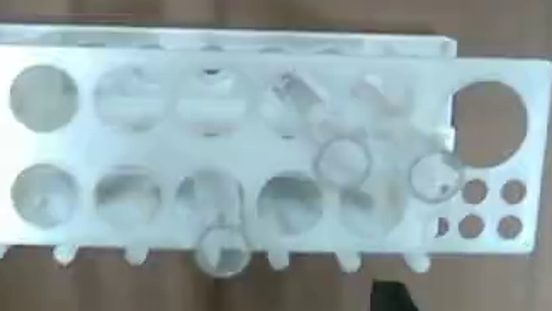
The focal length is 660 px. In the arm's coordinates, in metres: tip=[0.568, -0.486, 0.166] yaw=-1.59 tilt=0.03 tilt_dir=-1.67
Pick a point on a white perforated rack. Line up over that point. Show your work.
White perforated rack: at (226, 145)
Spot straight below the gripper: (189, 197)
Gap right in the picture ~ 0.013 m
Gap up in the picture ~ 0.019 m
Picture right, in the arm's axes = (cos(yaw), sin(yaw)) = (cos(-1.59), sin(-1.59)) = (-0.019, -1.000)
Picture up, in the arm's axes = (-sin(yaw), cos(yaw)) = (1.000, -0.019)
Move = gap right * picture right + gap up * picture up = 0.013 * (-0.019, -1.000) + 0.019 * (1.000, -0.019) = (0.019, -0.013) m
Target = tip + move = (0.568, -0.486) + (0.019, -0.013) = (0.587, -0.499) m
Length of the move = sqrt(0.019**2 + (-0.013)**2) = 0.023 m
Lined up to begin with (within 0.02 m)? 0.023 >= 0.02, so no
